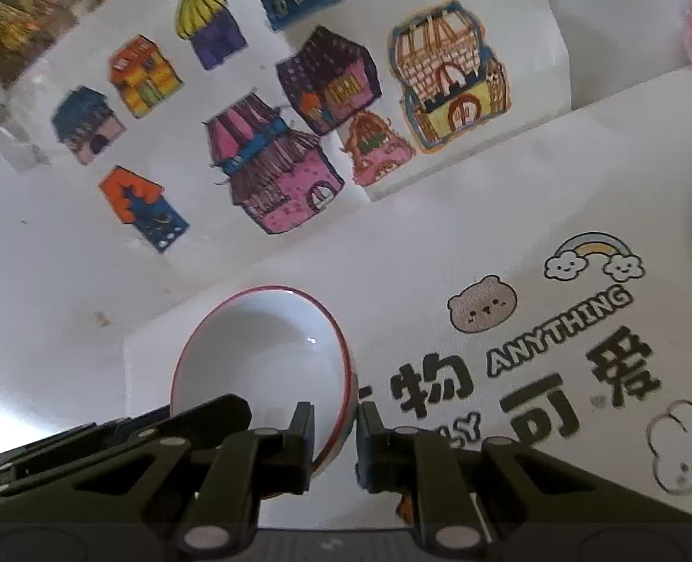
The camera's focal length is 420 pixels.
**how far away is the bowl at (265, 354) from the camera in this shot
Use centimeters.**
approximately 18.2 cm

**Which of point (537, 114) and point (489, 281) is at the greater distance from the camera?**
point (537, 114)

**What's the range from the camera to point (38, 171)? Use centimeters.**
approximately 24.9 cm

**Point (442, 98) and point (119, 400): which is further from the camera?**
point (119, 400)

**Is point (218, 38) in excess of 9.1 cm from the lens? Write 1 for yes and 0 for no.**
1

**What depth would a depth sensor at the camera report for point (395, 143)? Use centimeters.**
approximately 30.0 cm

